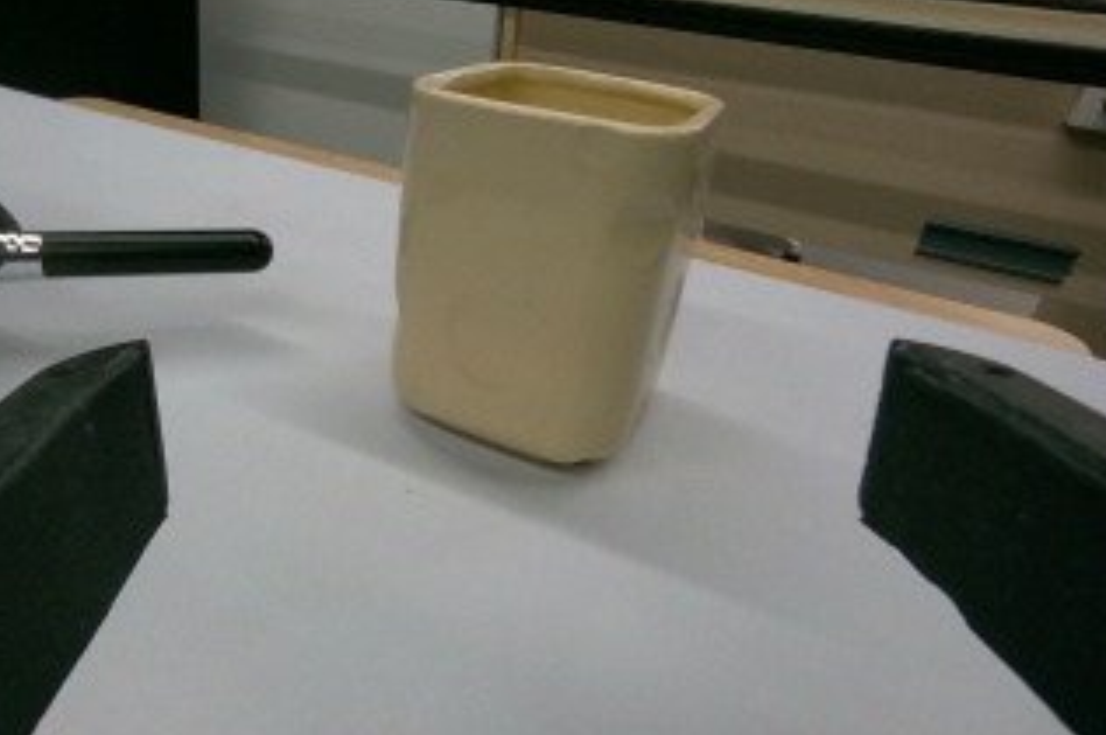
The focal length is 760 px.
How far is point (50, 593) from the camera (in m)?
0.069
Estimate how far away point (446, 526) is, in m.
0.213
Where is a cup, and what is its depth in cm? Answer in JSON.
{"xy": [554, 260], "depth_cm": 20.5}
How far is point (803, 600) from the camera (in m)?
0.199
